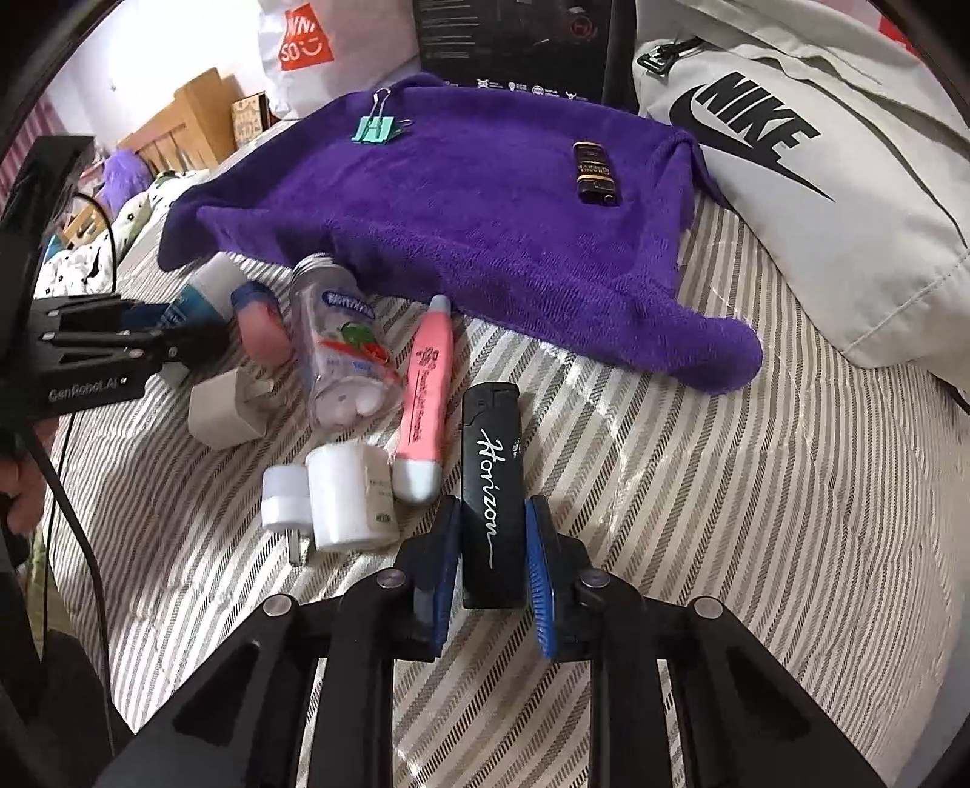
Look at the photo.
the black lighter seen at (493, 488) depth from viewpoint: 12 centimeters
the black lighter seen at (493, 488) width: 2 centimeters
